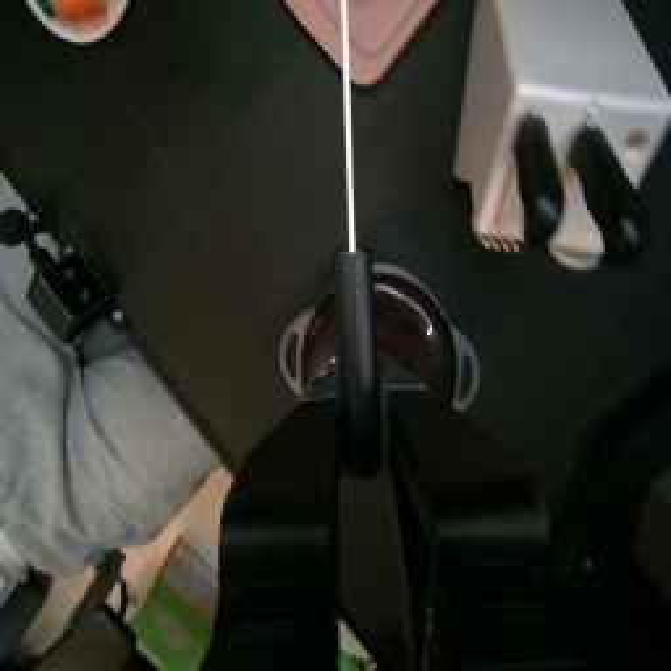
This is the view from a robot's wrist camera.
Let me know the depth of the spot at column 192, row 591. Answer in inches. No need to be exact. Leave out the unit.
45
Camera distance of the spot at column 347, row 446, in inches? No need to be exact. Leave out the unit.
5
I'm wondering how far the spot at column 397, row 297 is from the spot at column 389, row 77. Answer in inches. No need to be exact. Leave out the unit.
5
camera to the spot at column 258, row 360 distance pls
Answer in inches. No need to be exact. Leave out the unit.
15
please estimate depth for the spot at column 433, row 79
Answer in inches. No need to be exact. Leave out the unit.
12
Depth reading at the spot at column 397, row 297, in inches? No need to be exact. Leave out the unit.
11
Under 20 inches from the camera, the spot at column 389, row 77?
Yes.
